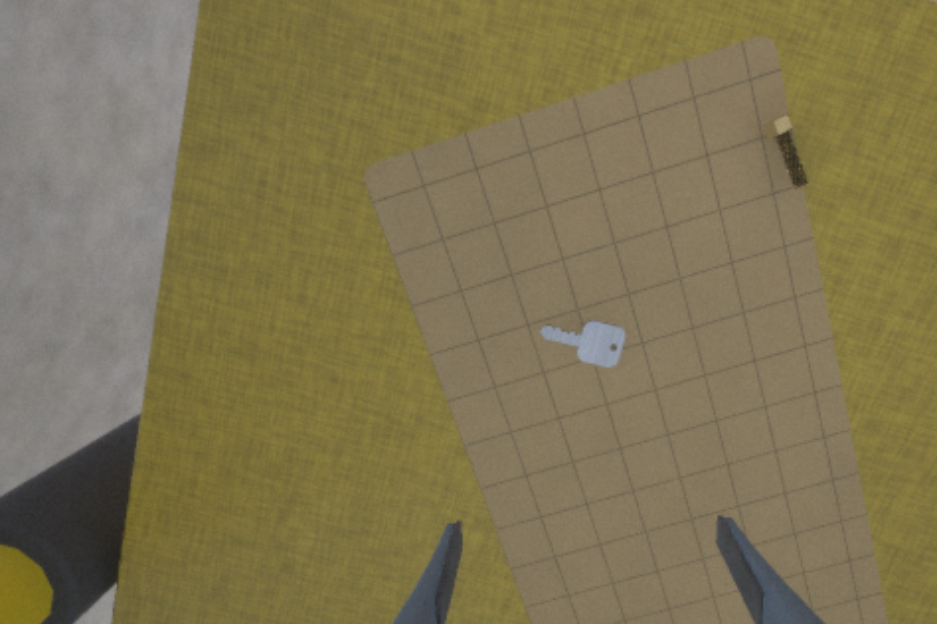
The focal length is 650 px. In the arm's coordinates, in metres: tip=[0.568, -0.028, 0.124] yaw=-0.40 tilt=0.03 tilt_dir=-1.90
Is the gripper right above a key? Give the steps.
Key: pixel (592, 342)
Where the gripper would land: (566, 350)
Offset right in the image ~ 0.014 m
Offset up in the image ~ 0.005 m
Image right, in the arm's axes = (cos(yaw), sin(yaw)) = (cos(-0.40), sin(-0.40)) = (0.921, -0.389)
Image up, in the arm's axes = (-sin(yaw), cos(yaw)) = (0.389, 0.921)
Move = offset right * image right + offset up * image up = 0.014 * (0.921, -0.389) + 0.005 * (0.389, 0.921) = (0.015, -0.001) m
Target = tip + move = (0.568, -0.028) + (0.015, -0.001) = (0.583, -0.029) m
Length of the move = sqrt(0.015**2 + (-0.001)**2) = 0.015 m
Lined up (within 0.02 m)? 0.015 < 0.02, so yes
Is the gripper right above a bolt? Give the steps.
Bolt: pixel (787, 149)
Where the gripper would land: (566, 350)
Offset right in the image ~ 0.114 m
Offset up in the image ~ 0.105 m
Image right, in the arm's axes = (cos(yaw), sin(yaw)) = (cos(-0.40), sin(-0.40)) = (0.921, -0.389)
Image up, in the arm's axes = (-sin(yaw), cos(yaw)) = (0.389, 0.921)
Move = offset right * image right + offset up * image up = 0.114 * (0.921, -0.389) + 0.105 * (0.389, 0.921) = (0.146, 0.052) m
Target = tip + move = (0.568, -0.028) + (0.146, 0.052) = (0.714, 0.024) m
Length of the move = sqrt(0.146**2 + 0.052**2) = 0.155 m
Lined up (within 0.02 m)? 0.155 >= 0.02, so no
